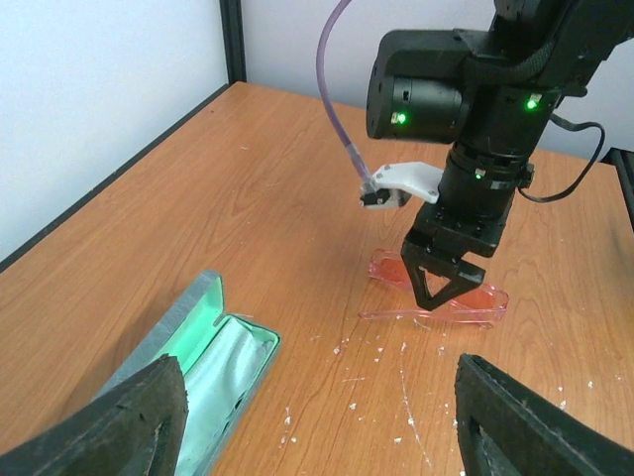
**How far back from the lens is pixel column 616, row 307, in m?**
It's roughly 0.435 m from the lens.

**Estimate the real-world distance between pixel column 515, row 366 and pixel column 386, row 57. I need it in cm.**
Close to 31.8 cm.

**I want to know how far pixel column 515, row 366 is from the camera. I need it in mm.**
382 mm from the camera.

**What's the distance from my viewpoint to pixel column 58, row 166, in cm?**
About 50.8 cm from the camera.

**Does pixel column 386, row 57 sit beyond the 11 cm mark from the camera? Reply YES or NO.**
YES.

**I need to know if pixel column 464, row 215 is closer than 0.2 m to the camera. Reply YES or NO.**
NO.

